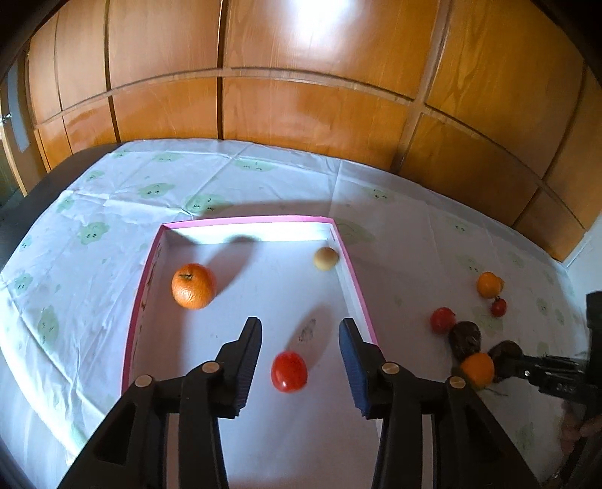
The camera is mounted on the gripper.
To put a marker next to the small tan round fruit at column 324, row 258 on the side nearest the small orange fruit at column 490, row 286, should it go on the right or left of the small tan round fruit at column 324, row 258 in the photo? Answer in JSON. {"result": "right"}
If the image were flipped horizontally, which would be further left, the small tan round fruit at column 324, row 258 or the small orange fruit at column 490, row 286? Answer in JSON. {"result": "the small orange fruit"}
